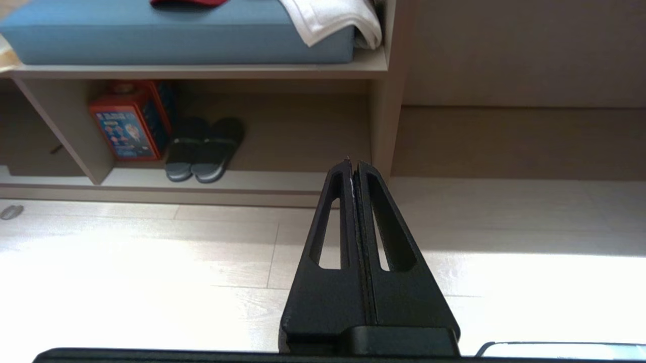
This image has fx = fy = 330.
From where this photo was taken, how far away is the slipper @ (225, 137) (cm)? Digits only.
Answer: 102.2
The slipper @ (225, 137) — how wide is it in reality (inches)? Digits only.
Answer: 3.9
